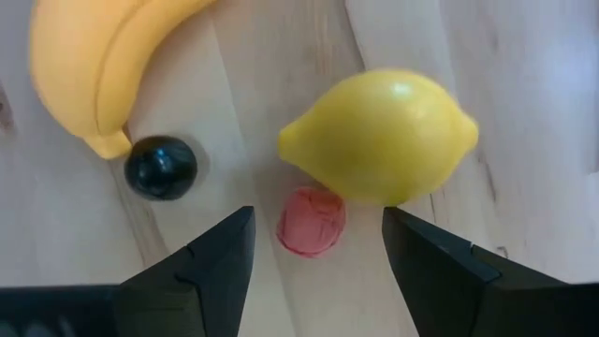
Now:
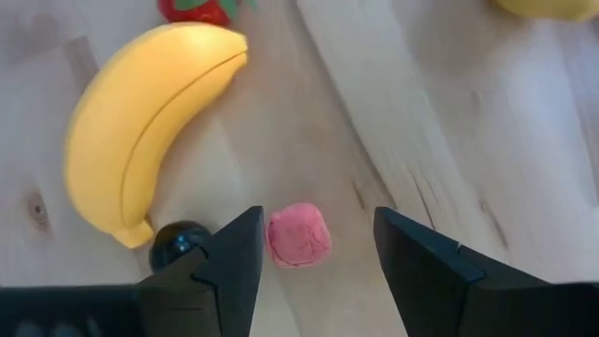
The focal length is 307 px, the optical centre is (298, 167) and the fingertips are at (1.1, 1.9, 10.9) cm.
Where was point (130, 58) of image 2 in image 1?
out of view
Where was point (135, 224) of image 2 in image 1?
[110, 132]
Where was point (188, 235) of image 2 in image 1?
[169, 149]
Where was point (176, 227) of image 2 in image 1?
[156, 141]
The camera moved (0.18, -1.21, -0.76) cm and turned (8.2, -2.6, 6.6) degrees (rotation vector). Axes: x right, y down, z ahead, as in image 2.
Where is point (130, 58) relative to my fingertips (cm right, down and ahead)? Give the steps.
Same point in image 1: out of view, so can't triangulate
Estimated depth ≈ 10.6 cm
Right of the camera = (x - centre x) * depth / focal length = (130 - 298) * 10.6 / 307 = -5.8 cm
Down from the camera = (y - centre y) * depth / focal length = (58 - 167) * 10.6 / 307 = -3.8 cm
Offset = (right, down, depth) - fingertips = (-5.8, -3.8, 10.6) - (1.1, 1.9, 10.9) = (-6.9, -5.7, -0.3) cm
Would the fingertips close on that exact spot? no
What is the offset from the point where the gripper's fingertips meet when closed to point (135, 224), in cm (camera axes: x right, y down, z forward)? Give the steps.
Same point in image 1: (110, 132)
Lens distortion: small
Without the rotation = (110, 132) rotated by (-8.2, 2.6, -6.6) degrees = (129, 197)
Parallax in y = 197 - 224 = -27 px
Pixels from centre = 197 - 167 = 30 px
Depth = (focal length * move down - pixels from centre * move ahead) / parallax = (307 * (-1.21) - 30 * (-0.76)) / (-27) = (-371.47 - (-22.8)) / (-27) = -348.67 / (-27) = 12.9 cm
Right of the camera = (x - centre x) * depth / focal length = (135 - 298) * 12.9 / 307 = -6.8 cm
Down from the camera = (y - centre y) * depth / focal length = (224 - 167) * 12.9 / 307 = 2.4 cm
Offset = (right, down, depth) - fingertips = (-6.8, 2.4, 12.9) - (1.1, 1.9, 10.9) = (-7.9, 0.5, 2.0) cm
Would the fingertips close on that exact spot? no
